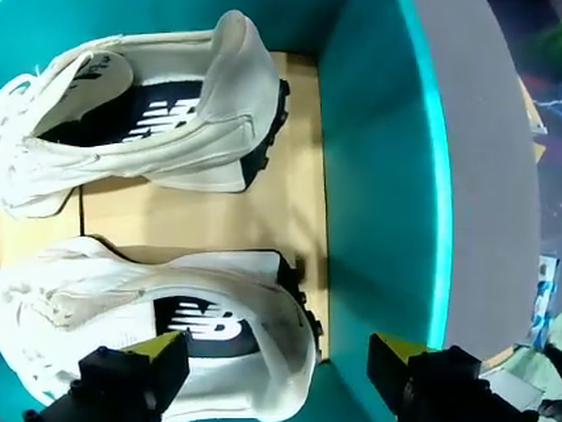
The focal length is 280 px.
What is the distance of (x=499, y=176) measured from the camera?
0.884 feet

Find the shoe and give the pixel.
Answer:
[145, 316]

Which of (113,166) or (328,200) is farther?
(328,200)

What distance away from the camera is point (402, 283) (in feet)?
0.384

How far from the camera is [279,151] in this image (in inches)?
8.71

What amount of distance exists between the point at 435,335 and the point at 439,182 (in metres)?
0.062

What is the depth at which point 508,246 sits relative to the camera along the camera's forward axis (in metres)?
0.270

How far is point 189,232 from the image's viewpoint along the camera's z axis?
0.688 feet

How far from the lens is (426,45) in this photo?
9.6 centimetres

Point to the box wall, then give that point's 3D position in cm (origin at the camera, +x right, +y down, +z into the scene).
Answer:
[388, 118], at (5.2, -4.7, 12.6)

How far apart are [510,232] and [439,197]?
0.297m

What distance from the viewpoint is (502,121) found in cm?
27.4

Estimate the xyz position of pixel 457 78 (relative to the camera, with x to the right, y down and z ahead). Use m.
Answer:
(0.212, -0.168, 0.262)

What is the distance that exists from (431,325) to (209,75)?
0.132m

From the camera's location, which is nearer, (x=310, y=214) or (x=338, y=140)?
(x=338, y=140)

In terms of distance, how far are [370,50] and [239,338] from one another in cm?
19.5

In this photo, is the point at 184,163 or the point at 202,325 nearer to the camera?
the point at 184,163

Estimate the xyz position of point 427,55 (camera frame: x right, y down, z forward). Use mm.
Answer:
(62, -70, 96)

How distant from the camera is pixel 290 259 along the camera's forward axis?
0.724 feet
